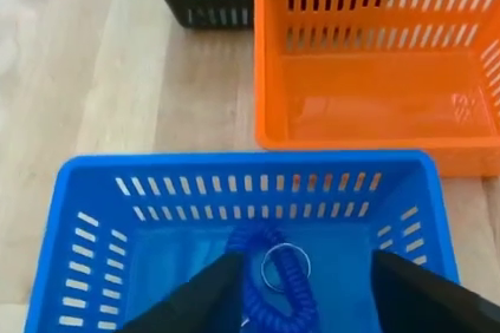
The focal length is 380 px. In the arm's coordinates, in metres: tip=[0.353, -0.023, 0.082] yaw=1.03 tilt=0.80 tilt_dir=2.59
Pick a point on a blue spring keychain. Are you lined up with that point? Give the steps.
Blue spring keychain: at (271, 299)
Going straight down, the gripper lands at: (288, 311)
Offset right in the image ≈ -0.008 m
Offset up in the image ≈ 0.007 m
Image right, in the arm's axes = (cos(yaw), sin(yaw)) = (cos(1.03), sin(1.03)) = (0.515, 0.857)
Image up, in the arm's axes = (-sin(yaw), cos(yaw)) = (-0.857, 0.515)
Move = offset right × image right + offset up × image up = -0.008 × (0.515, 0.857) + 0.007 × (-0.857, 0.515) = (-0.010, -0.003) m
New position = tip + move = (0.353, -0.023) + (-0.010, -0.003) = (0.343, -0.026) m
Length of the move = √((-0.010)² + (-0.003)²) = 0.010 m
Lined up (within 0.02 m)? 0.010 < 0.02, so yes
